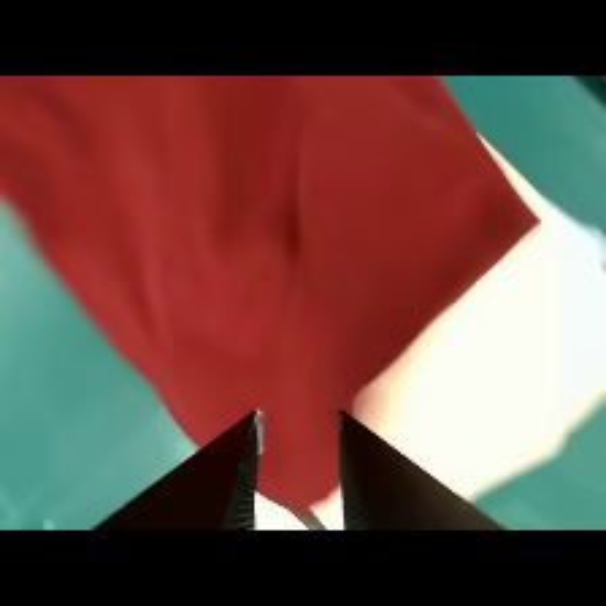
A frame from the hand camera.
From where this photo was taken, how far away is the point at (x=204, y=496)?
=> 4.6 inches.
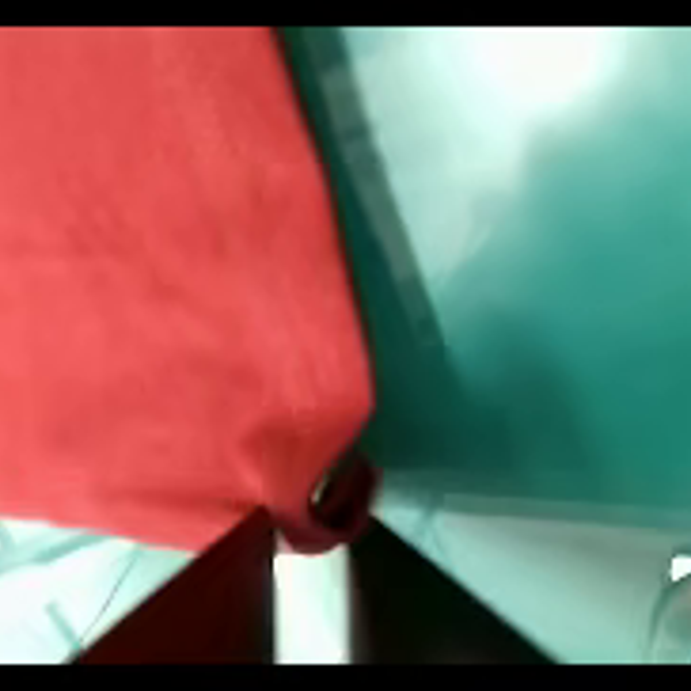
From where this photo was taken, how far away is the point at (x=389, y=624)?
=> 5.0 inches.
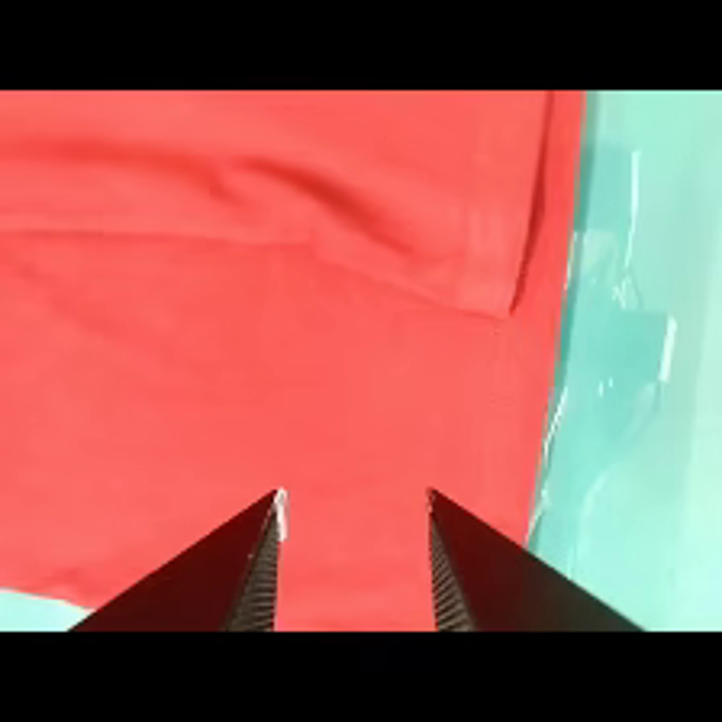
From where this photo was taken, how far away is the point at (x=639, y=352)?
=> 10.9 inches.
